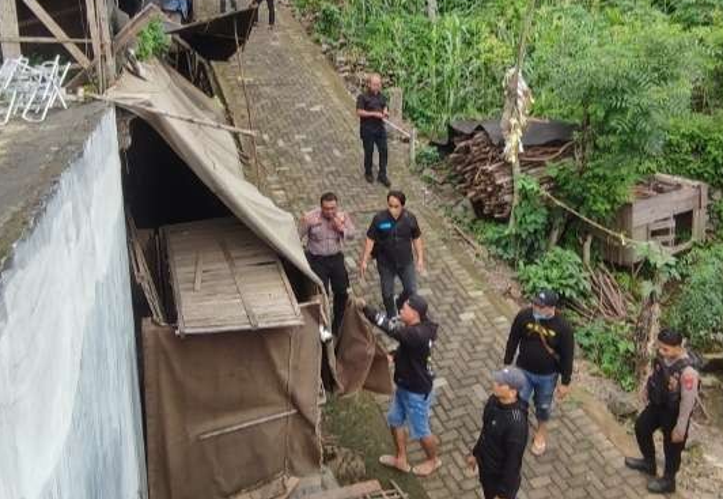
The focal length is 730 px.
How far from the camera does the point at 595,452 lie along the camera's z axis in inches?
272

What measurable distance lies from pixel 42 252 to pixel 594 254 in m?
8.48

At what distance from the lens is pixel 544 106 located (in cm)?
1088

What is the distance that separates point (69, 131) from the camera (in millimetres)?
4417

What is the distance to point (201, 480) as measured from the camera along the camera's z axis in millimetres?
5650

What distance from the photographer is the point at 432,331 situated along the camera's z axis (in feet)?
19.2

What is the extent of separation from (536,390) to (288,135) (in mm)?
7537

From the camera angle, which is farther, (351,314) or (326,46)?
(326,46)

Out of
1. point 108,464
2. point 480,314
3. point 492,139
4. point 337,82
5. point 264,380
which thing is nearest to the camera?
point 108,464

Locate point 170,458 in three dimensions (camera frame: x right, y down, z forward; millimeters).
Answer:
(-1386, 1506, 5572)

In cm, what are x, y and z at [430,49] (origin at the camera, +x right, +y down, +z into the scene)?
(136, -395, 1414)

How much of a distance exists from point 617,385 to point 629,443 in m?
1.12

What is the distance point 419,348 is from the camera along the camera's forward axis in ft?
19.3

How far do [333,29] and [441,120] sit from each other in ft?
18.0

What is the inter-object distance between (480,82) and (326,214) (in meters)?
7.45

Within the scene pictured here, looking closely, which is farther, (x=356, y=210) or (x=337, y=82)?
(x=337, y=82)

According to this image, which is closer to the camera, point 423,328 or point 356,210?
point 423,328

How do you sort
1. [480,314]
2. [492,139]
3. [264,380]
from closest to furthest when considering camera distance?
[264,380] → [480,314] → [492,139]

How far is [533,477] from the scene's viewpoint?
6586mm

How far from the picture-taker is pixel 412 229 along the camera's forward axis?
7384 millimetres

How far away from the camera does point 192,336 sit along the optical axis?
17.0ft

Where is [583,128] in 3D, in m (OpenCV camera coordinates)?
(2.91, -1.59, 9.40)

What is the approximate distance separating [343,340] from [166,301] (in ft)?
5.01
